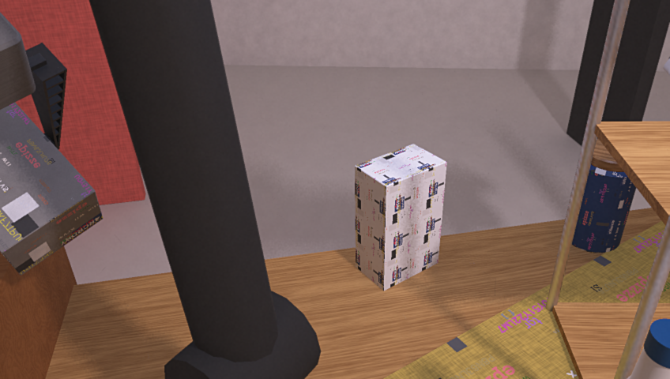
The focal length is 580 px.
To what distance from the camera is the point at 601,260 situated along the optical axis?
81.1cm

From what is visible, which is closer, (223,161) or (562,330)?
(223,161)

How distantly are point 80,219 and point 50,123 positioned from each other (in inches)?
3.69

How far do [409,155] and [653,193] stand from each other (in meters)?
0.319

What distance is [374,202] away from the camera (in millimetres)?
716

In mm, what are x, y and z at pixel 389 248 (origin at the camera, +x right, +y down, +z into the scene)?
(69, 75, 737)

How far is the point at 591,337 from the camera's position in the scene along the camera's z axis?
2.218ft

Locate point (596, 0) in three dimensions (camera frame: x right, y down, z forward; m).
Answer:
(1.001, -0.724, 2.199)

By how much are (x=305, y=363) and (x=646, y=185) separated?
321mm

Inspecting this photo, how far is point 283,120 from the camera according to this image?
2.718 m

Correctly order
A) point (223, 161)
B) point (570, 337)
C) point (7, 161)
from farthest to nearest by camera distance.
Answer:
1. point (570, 337)
2. point (7, 161)
3. point (223, 161)

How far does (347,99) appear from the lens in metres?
2.906

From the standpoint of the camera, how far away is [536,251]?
83.4cm

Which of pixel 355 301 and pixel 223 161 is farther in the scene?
pixel 355 301

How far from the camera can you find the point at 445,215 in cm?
201.6

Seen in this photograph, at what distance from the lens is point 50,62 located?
0.472m

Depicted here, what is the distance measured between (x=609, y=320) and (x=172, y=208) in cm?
57.8

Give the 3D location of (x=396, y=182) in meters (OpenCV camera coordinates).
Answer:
(0.074, -0.008, 0.691)

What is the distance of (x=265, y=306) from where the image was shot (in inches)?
15.63

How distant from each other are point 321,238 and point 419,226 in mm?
1182

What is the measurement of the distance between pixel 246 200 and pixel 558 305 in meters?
0.513

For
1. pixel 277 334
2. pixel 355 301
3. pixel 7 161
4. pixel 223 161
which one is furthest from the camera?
pixel 355 301
